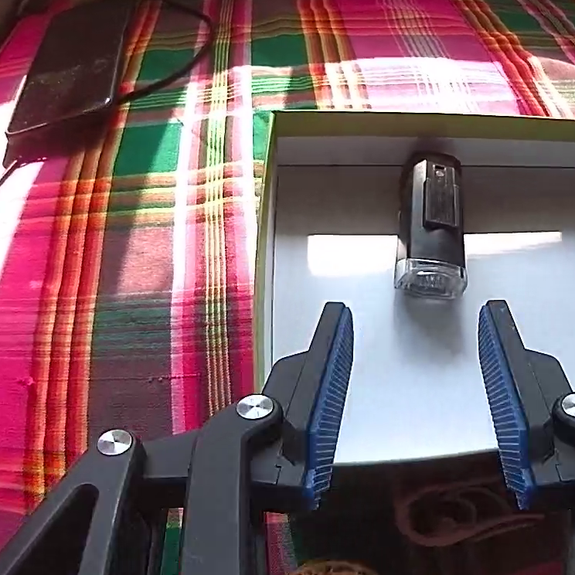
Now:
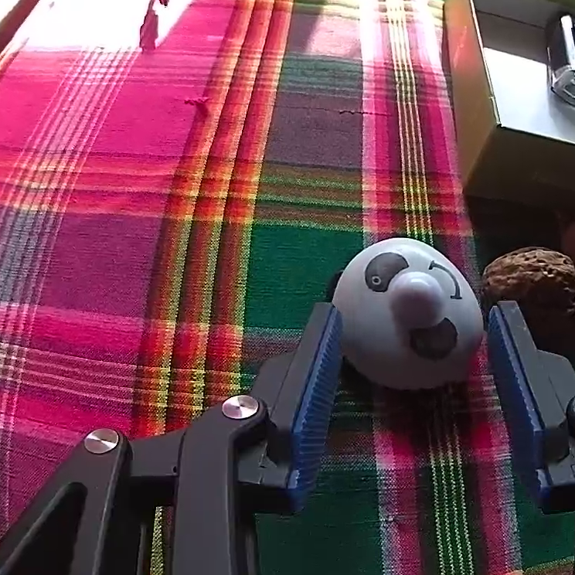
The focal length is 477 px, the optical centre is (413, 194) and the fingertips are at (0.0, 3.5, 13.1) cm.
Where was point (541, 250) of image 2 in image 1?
out of view
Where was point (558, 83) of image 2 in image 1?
[403, 280]
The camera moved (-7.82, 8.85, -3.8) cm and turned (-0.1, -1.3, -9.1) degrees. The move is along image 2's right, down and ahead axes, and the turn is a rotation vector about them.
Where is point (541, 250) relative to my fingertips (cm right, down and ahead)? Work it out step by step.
Same point in image 1: out of view, so can't triangulate
Estimated depth ≈ 14.0 cm
Right of the camera ≈ 3.9 cm
Down from the camera ≈ 1.7 cm
From the fingertips = (right, down, depth) - fingertips = (3.9, 1.7, 14.0) - (0.0, 3.5, 13.1) = (3.9, -1.8, 0.9) cm
Between the fingers? maybe
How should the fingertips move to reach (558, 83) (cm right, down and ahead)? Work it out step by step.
Same point in image 1: (403, 280)
Lens distortion: small
Corrected for the turn = (403, 280) rotated by (0.1, 1.3, 9.1) degrees = (400, 277)
Shift in y = 277 - 83 = 194 px
Pixels from centre = 277 - 194 = 83 px
Depth = (focal length · move down - pixels from centre · move ahead) / shift = (477 · 8.85 - 83 · (-3.8)) / 194 = (4221.45 - (-315.4)) / 194 = 4536.85 / 194 = 23.4 cm
Right of the camera ≈ 7.5 cm
Down from the camera ≈ -5.7 cm
From the fingertips = (right, down, depth) - fingertips = (7.5, -5.7, 23.4) - (0.0, 3.5, 13.1) = (7.5, -9.2, 10.3) cm
Between the fingers? no
